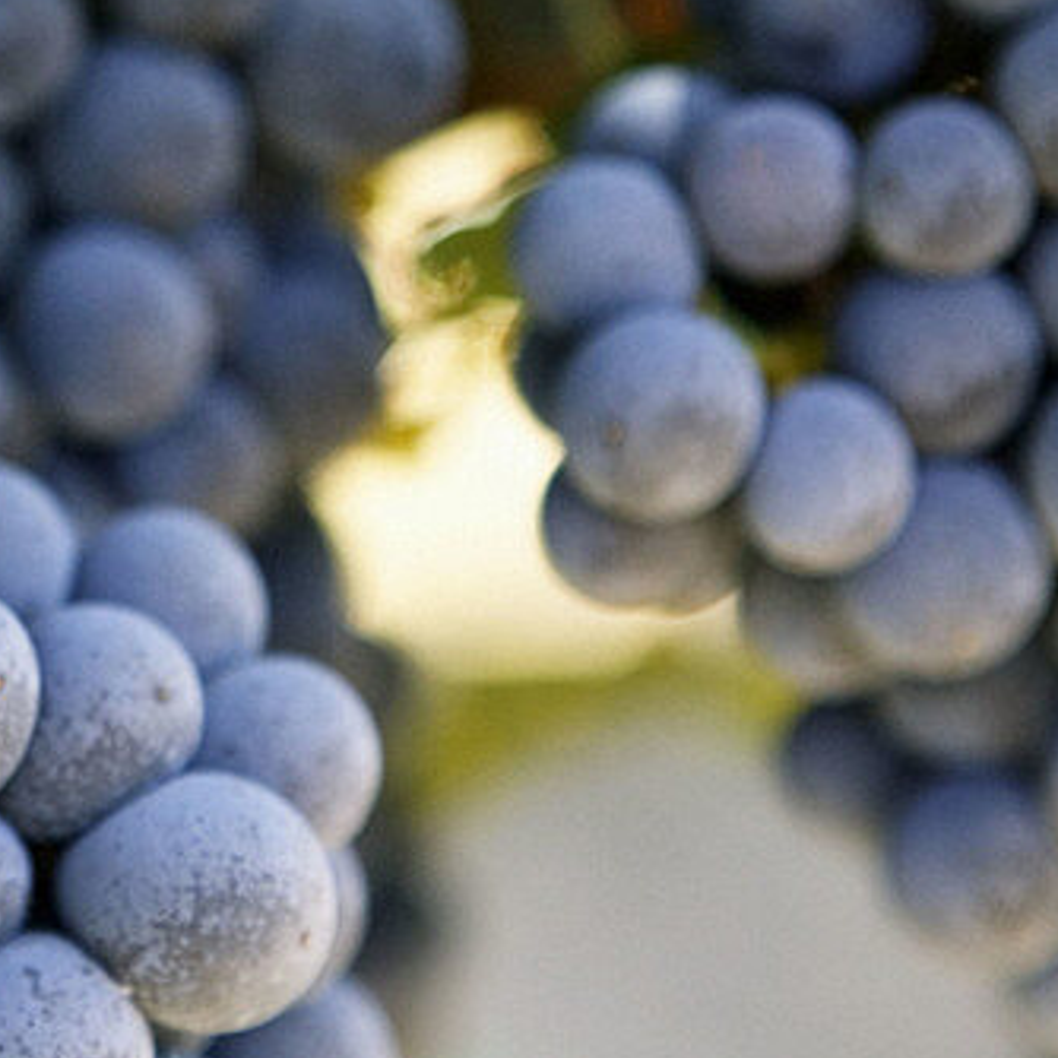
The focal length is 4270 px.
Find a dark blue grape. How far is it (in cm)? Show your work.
Pixel: (201, 901)
Endpoints: (74, 841), (324, 958)
Span in the image = √((324 − 74)² + (958 − 841)²) = 276 px
Real span ≈ 1.7 cm
Depth = focal length × real span / span in the image = 4270 × 1.7 / 276 = 26.3 cm
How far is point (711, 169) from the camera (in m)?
0.309
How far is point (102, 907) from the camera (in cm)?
25.8
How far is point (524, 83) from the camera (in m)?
0.366
